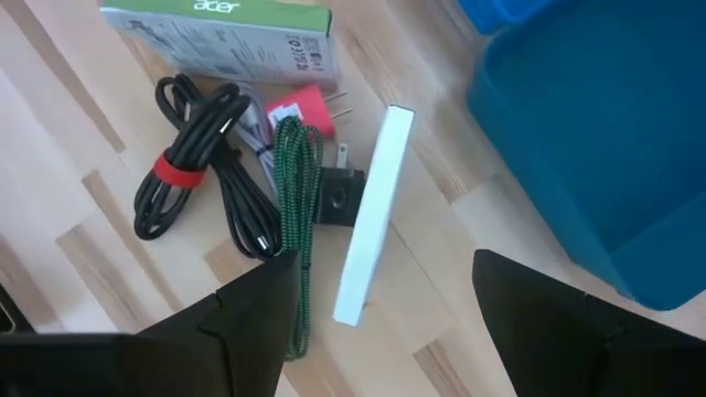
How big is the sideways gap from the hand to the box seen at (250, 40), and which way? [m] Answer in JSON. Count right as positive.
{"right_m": -0.067}

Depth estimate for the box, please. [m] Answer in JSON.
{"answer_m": 0.195}

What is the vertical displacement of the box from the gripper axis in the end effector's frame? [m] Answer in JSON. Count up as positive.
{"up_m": 0.070}

